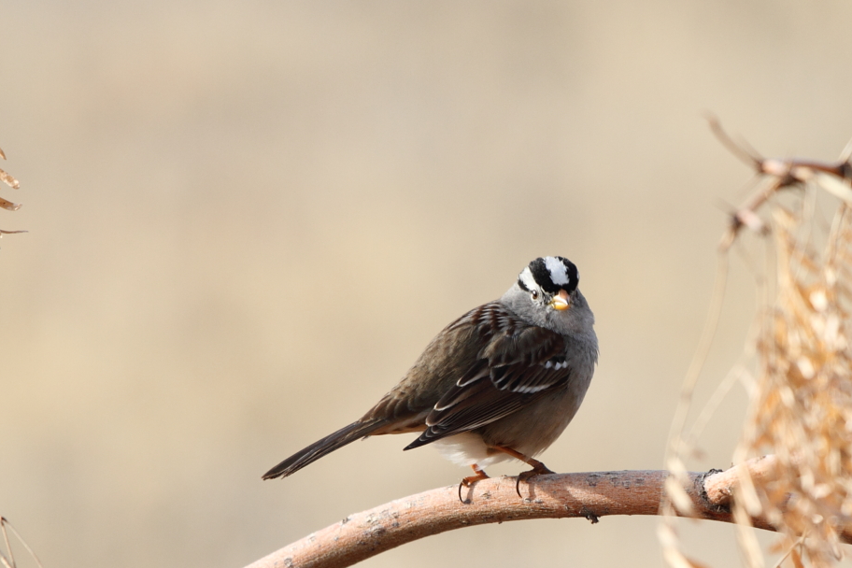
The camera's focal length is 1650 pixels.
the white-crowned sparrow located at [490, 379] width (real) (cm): 6.8
